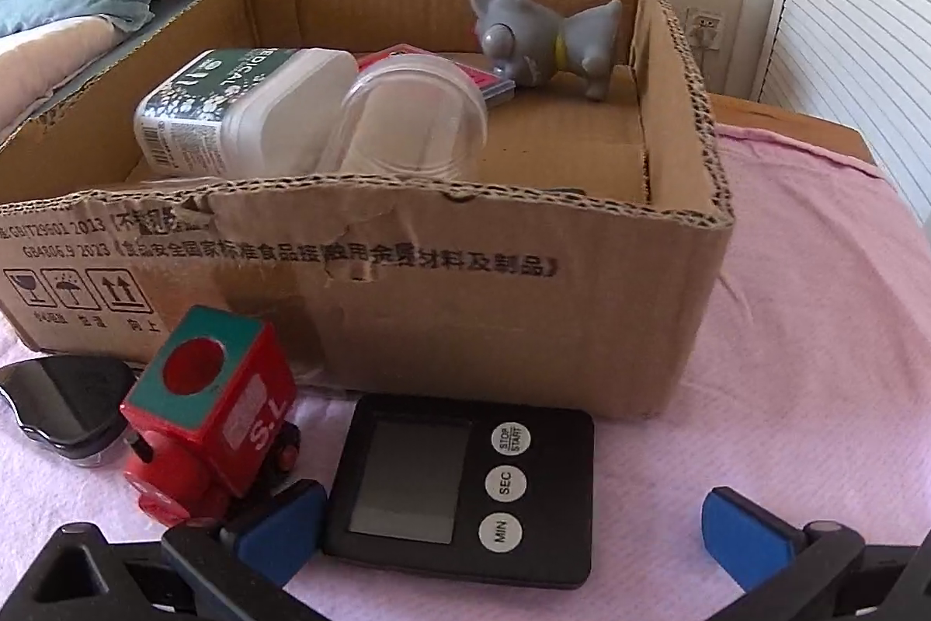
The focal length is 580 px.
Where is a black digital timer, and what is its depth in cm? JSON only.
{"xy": [470, 490], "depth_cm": 14.8}
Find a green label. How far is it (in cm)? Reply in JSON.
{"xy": [216, 80], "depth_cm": 19.1}
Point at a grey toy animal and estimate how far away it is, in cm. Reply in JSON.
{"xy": [526, 38], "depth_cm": 24.1}
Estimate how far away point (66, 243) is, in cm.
12.7
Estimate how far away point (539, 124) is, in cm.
25.2
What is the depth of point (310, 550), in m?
0.126
